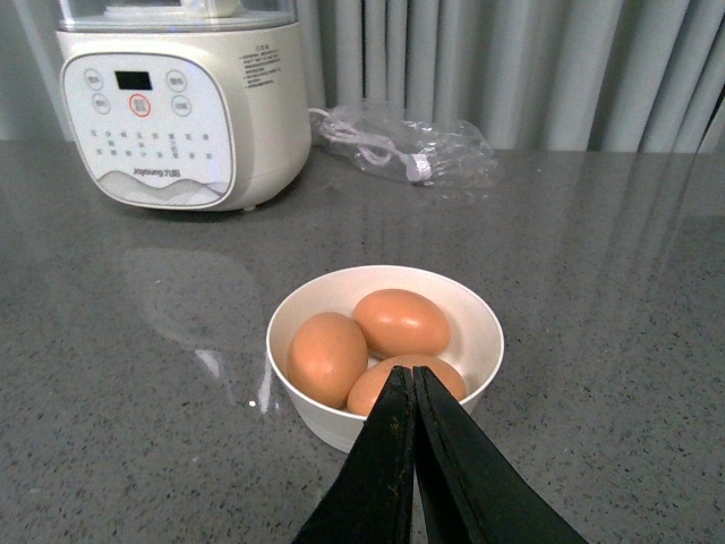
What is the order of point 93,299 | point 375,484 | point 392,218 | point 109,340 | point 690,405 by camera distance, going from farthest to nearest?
1. point 392,218
2. point 93,299
3. point 109,340
4. point 690,405
5. point 375,484

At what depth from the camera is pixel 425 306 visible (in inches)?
10.02

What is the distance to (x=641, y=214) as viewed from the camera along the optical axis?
45.5cm

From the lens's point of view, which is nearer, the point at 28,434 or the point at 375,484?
the point at 375,484

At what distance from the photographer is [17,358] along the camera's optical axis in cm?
28.3

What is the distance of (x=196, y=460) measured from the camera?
219mm

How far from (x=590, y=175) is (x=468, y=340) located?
15.97 inches

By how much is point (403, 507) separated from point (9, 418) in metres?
0.271

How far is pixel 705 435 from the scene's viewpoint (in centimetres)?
22.9

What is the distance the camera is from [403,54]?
58.7 cm

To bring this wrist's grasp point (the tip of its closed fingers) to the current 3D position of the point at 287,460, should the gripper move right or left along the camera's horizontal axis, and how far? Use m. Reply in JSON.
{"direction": "left", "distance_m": 0.045}

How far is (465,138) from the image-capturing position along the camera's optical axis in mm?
512

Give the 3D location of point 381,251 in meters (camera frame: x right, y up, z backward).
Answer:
(0.015, 0.023, -0.397)

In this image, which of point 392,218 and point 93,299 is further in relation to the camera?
point 392,218

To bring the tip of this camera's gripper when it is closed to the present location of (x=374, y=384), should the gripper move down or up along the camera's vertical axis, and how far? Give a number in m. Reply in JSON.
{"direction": "down", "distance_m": 0.026}

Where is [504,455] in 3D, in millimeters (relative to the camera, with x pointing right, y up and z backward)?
(69, -87, -221)

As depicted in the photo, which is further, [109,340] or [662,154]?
[662,154]

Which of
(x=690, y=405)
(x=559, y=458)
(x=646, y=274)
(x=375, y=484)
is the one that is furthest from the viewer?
(x=646, y=274)

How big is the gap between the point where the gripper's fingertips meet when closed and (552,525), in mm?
46

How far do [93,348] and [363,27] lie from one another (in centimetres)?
50.3

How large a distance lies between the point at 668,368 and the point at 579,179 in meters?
0.331

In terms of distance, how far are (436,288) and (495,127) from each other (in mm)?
454

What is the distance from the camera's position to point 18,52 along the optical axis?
25.18 inches

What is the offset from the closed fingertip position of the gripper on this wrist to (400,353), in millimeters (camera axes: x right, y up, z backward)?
(12, -19, -148)

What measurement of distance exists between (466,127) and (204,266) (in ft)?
1.142

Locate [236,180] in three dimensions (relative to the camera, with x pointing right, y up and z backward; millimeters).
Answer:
(-115, 88, -406)

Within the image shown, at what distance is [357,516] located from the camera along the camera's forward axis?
60 mm
